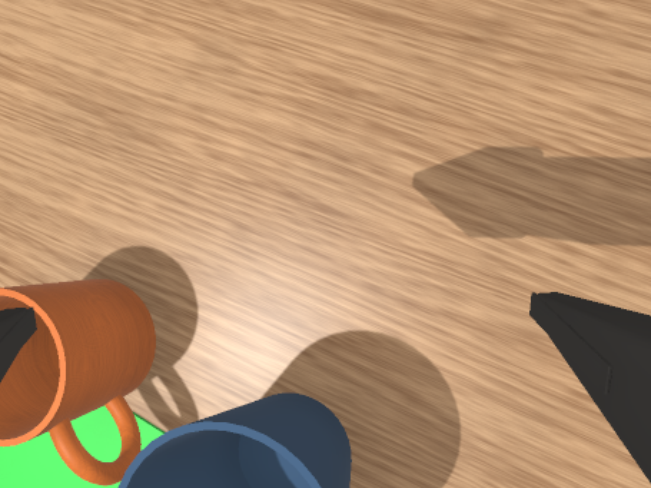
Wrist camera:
Depth-wise, of point (253, 447) and the mug at pixel (92, 368), the nearer is the mug at pixel (92, 368).
Comparing point (166, 398) and point (630, 278), the more distant object is point (166, 398).
The straight-line distance between point (630, 278) and the mug at pixel (92, 368) is 24.7 centimetres.
The distance from the camera to point (170, 254) is 33.5 centimetres.
The camera sees point (399, 98) at a depth of 31.1 centimetres.
Going straight from point (399, 98) to point (170, 254) covers 14.8 centimetres.
From the viewpoint of this photo, point (341, 189) is 31.6 centimetres away.
Point (105, 289) is at a depth of 31.4 centimetres.
